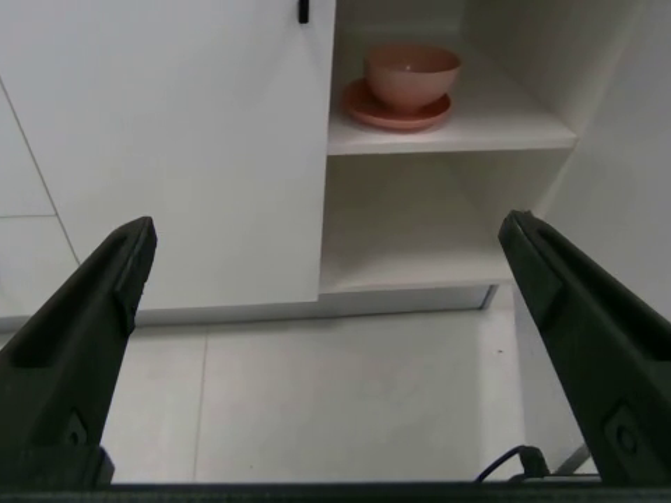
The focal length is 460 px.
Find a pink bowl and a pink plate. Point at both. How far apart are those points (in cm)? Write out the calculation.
Pink bowl: pixel (399, 76), depth: about 64.0 cm
Pink plate: pixel (364, 106), depth: about 68.7 cm
Difference in the image plane: about 5.1 cm
Depth difference = 68.7 - 64.0 = 4.7 cm
Total distance = sqrt(difference in the image plane^2 + depth difference^2) = sqrt(5.1^2 + 4.7^2) = 6.9 cm
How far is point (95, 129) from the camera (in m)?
0.57
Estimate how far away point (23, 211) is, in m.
0.64
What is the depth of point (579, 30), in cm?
63.5
